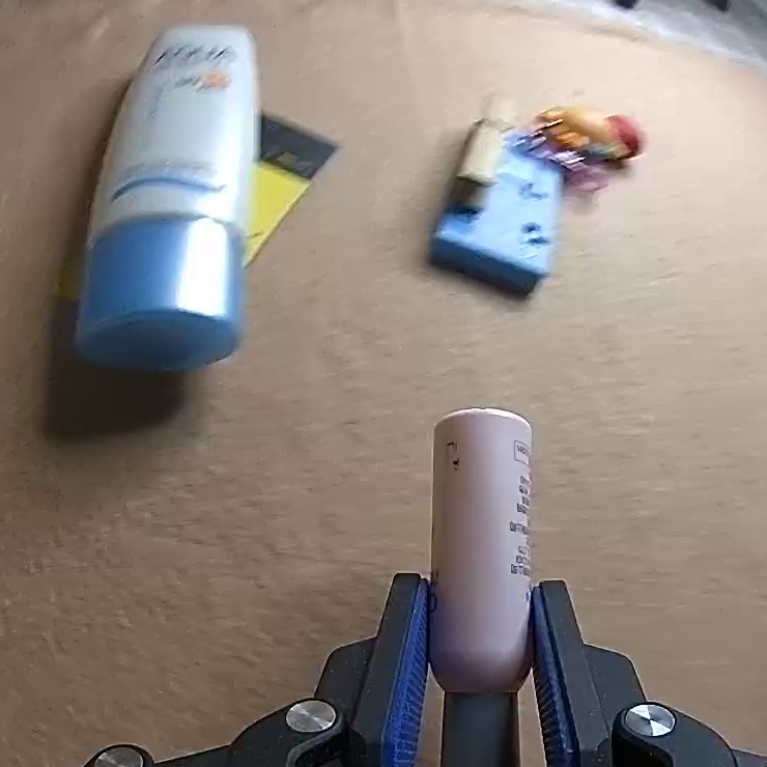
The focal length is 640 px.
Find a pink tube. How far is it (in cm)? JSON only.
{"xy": [481, 540], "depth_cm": 11.6}
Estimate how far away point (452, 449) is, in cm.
12.5
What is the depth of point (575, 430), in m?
0.19
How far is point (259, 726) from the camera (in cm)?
7.7
